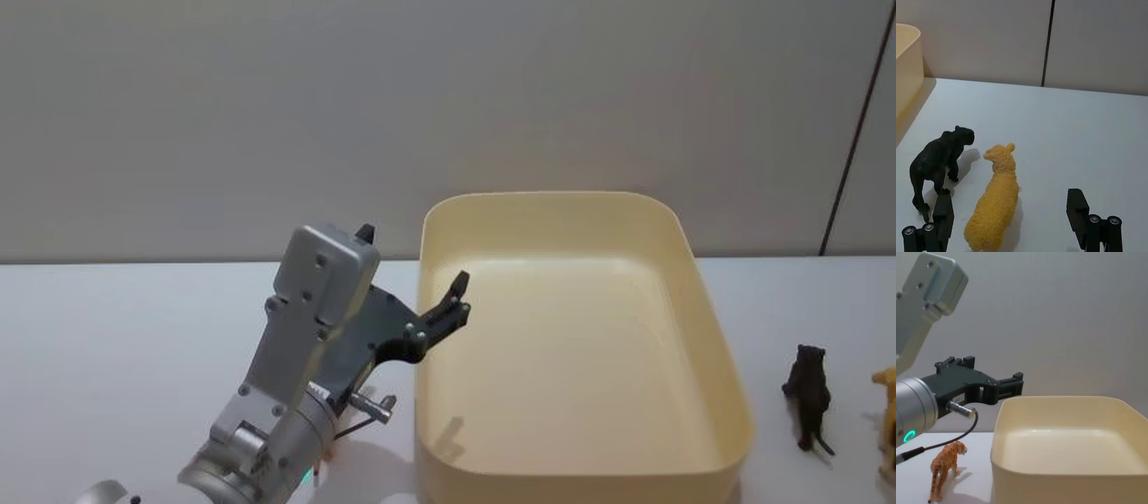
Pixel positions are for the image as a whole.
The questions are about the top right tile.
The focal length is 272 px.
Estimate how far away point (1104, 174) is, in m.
0.301
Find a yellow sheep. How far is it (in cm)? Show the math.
Location: (994, 211)
Edges: (981, 196), (1015, 205)
Size in the image = sqrt((1015 - 981)**2 + (205 - 196)**2) = 35 px
Real size ~ 2.7 cm
Distance = focal length * real size / size in the image = 272 * 2.7 / 35 = 21.0 cm
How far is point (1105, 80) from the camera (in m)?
0.440
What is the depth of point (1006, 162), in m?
0.220
